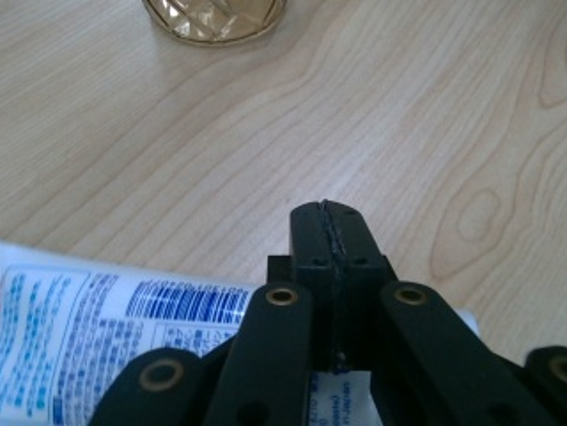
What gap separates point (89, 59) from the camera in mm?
175

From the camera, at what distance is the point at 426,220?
5.68 inches

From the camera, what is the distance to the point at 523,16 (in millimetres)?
191

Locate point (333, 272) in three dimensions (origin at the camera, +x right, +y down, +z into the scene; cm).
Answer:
(1.0, 1.2, 7.9)

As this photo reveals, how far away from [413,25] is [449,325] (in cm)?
17.0

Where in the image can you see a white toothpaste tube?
(82, 327)

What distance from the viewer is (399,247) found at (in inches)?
5.50

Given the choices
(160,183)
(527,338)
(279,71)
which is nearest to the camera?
(527,338)

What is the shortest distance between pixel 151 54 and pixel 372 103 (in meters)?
0.104

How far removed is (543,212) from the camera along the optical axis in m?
0.146

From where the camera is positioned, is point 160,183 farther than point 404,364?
Yes

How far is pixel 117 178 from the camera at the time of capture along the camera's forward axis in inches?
5.91

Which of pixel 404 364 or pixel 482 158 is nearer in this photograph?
pixel 404 364

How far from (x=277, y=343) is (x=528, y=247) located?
122 millimetres

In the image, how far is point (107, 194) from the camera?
0.484ft

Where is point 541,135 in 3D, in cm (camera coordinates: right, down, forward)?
(10.9, -3.3, 16.1)

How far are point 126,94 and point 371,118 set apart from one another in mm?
106

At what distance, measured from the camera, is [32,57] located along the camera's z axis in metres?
0.175
